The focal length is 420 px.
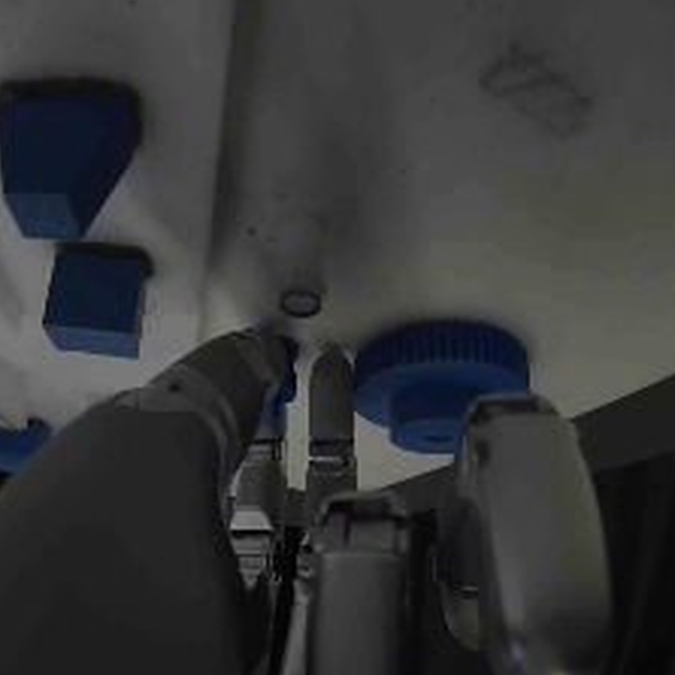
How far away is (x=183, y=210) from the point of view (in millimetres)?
79

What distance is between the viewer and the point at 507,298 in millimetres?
117

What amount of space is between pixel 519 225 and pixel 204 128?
70 millimetres

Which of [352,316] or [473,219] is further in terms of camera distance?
[352,316]

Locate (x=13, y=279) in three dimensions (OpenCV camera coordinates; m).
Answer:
(-0.097, -0.020, 0.102)

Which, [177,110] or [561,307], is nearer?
[177,110]

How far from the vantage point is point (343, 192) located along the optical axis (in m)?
0.089

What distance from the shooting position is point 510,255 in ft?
0.340

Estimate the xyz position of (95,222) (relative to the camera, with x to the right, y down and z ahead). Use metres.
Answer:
(-0.049, -0.022, 0.078)

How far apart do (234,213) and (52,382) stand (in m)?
0.151

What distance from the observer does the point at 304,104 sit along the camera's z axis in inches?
2.86

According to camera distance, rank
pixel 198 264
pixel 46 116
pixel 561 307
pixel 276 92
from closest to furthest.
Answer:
pixel 46 116 → pixel 276 92 → pixel 198 264 → pixel 561 307

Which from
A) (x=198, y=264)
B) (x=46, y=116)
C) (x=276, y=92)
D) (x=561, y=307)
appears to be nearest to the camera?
(x=46, y=116)

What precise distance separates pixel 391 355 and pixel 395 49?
0.079 meters

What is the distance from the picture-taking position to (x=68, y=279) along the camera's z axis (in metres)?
0.080

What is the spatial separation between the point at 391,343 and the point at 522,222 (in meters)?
0.052

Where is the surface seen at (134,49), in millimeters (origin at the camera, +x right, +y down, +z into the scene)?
(-25, -35, 51)

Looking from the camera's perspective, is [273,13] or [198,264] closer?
[273,13]

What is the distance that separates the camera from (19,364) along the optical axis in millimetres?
156

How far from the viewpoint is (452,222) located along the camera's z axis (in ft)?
0.316

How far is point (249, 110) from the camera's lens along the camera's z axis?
0.237ft

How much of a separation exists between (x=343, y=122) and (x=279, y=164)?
0.015 m

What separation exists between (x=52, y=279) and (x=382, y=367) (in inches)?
3.78
